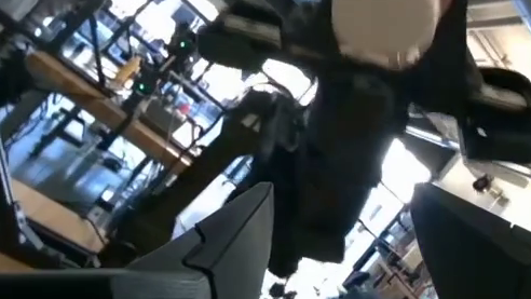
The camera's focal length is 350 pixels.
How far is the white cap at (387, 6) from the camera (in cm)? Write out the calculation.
Actual span ≈ 2.7 cm
Edges: (332, 6), (440, 6)
Apparent span = 440 - 332 = 108 px
Depth = focal length × actual span / apparent span = 350 × 2.7 / 108 = 8.8 cm
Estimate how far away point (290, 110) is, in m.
0.435
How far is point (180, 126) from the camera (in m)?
1.809
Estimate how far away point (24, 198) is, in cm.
61.9
